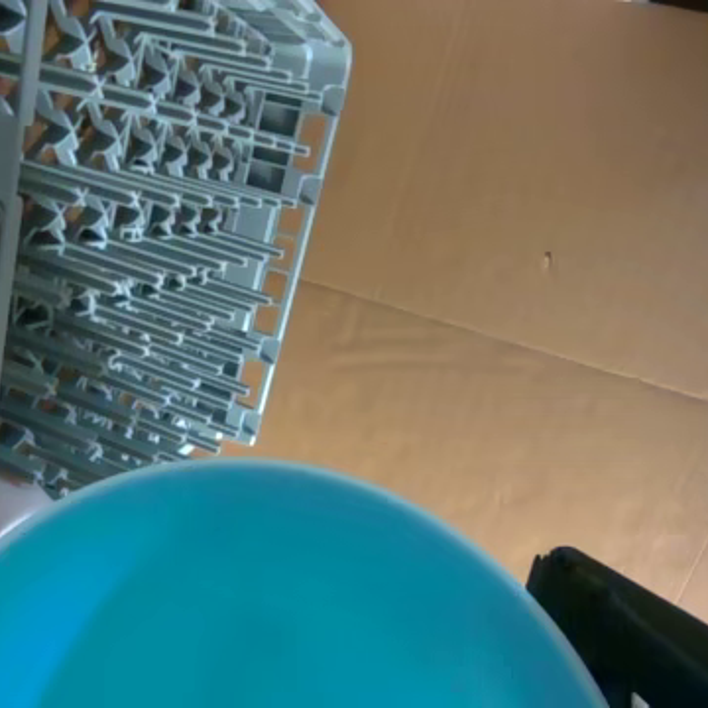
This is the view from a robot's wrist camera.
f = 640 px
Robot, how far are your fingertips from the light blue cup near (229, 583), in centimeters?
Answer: 0.5 cm
